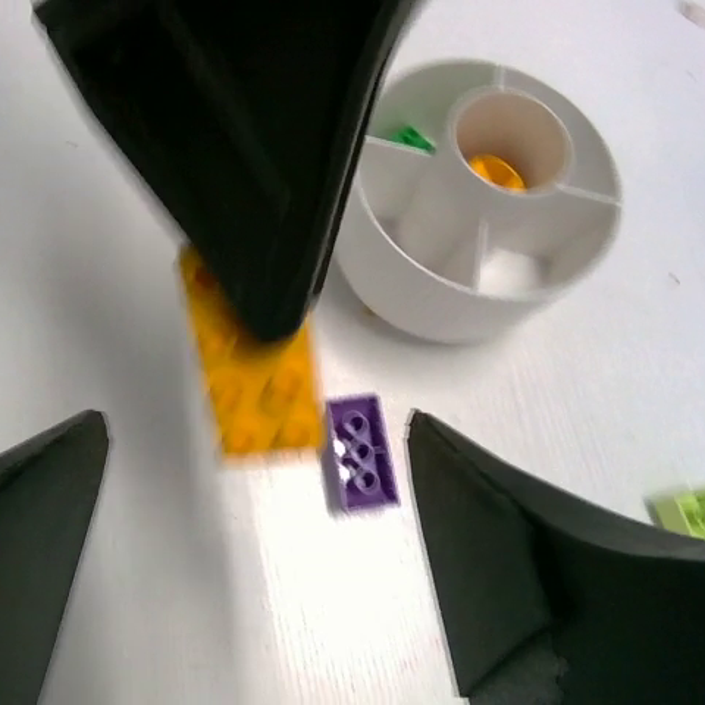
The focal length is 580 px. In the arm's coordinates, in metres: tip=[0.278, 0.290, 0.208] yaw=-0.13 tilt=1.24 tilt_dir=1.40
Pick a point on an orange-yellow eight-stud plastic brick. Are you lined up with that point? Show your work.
Orange-yellow eight-stud plastic brick: pixel (262, 385)
Where the gripper would land if it went straight down: (254, 431)
Gap right in the picture ≈ 0.002 m
Gap up in the picture ≈ 0.011 m
Picture right, in the arm's axes = (cos(yaw), sin(yaw)) = (cos(-0.13), sin(-0.13)) = (0.992, -0.130)
Picture up, in the arm's axes = (-sin(yaw), cos(yaw)) = (0.130, 0.992)
Move = gap right × picture right + gap up × picture up = 0.002 × (0.992, -0.130) + 0.011 × (0.130, 0.992) = (0.003, 0.011) m
Target = tip + move = (0.278, 0.290) + (0.003, 0.011) = (0.281, 0.301) m
Length of the move = √(0.003² + 0.011²) = 0.011 m
Lined up (within 0.02 m)? 0.011 < 0.02, so yes
